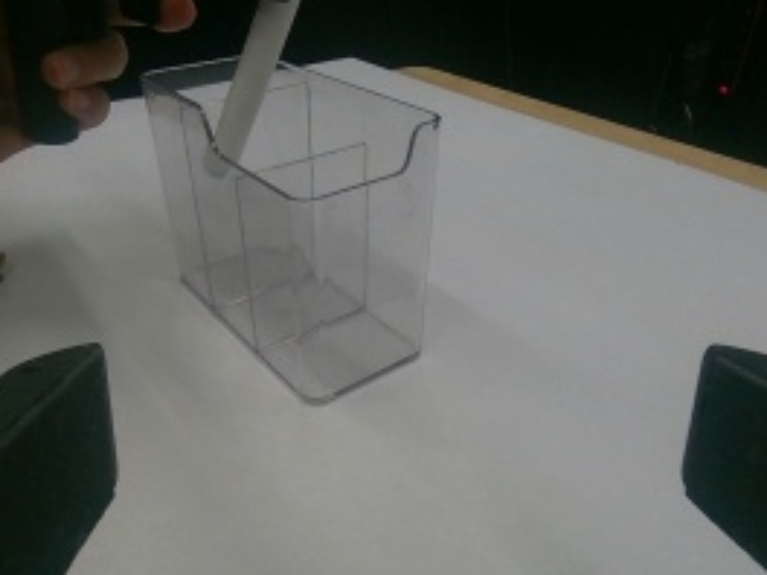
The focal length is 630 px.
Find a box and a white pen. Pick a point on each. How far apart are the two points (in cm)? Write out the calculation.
Box: at (297, 219), depth ≈ 20.1 cm
White pen: at (277, 13), depth ≈ 21.7 cm
Difference in the image plane ≈ 7.5 cm
Depth difference = 21.7 − 20.1 = 1.6 cm
Total distance = √(difference in the image plane² + depth difference²) = √(7.5² + 1.6²) = 7.7 cm
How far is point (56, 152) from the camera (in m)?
0.485
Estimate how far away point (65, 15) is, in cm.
25.8
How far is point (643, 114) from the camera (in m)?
2.106
